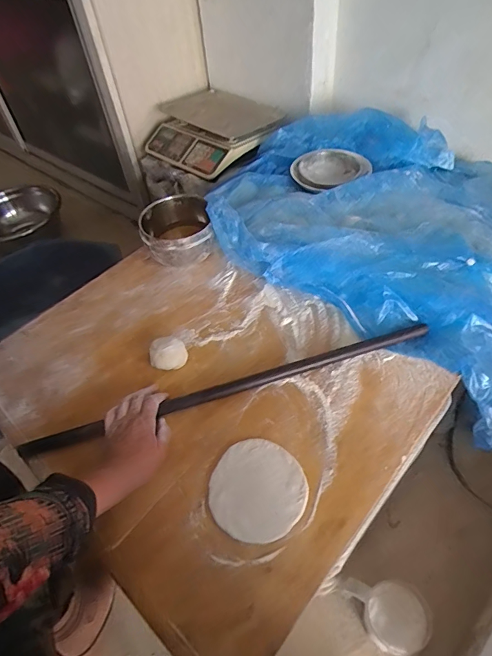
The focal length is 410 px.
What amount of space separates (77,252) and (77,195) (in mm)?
863

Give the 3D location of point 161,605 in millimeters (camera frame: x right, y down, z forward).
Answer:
(-100, 331, 487)

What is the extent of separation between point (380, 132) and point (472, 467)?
795 mm

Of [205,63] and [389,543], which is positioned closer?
[389,543]

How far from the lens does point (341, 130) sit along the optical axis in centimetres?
102.6

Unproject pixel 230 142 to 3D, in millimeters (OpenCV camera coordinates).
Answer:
(-40, -490, 1080)

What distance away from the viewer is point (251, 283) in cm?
82.7

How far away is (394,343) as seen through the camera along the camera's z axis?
2.255 feet

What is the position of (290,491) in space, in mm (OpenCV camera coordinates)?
(60, 217, 545)

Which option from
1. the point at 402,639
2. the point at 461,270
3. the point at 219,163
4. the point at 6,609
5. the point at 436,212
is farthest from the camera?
the point at 219,163

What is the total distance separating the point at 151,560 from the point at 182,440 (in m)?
0.165

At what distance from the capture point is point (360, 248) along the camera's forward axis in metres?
0.740

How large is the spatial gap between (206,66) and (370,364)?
113.0 centimetres

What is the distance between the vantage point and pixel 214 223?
810 millimetres

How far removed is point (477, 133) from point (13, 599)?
1.232 metres

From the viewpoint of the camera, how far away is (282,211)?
87.3cm

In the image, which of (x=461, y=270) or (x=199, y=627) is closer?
(x=199, y=627)

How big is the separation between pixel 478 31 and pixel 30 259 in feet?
4.111

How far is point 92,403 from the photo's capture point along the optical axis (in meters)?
0.679

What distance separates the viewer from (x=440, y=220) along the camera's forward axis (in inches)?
32.77

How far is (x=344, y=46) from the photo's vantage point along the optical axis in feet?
3.500

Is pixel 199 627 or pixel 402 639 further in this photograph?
pixel 402 639

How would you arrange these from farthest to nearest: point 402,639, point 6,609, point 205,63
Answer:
point 205,63 → point 402,639 → point 6,609
